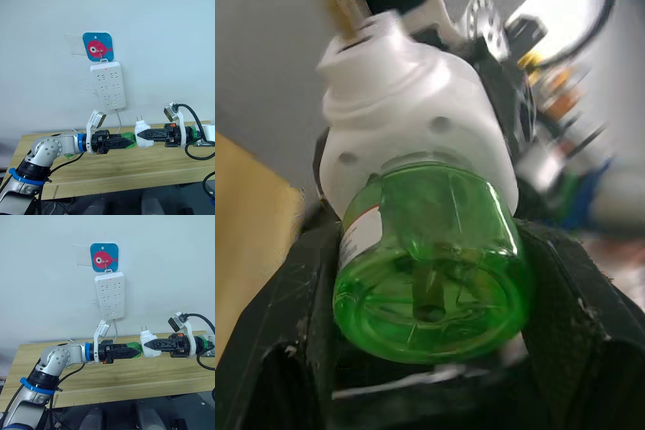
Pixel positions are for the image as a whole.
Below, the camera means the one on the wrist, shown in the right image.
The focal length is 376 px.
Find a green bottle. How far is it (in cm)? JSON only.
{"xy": [427, 268], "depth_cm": 7.0}
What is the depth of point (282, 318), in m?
0.062
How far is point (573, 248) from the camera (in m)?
0.074
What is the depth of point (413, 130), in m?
0.090
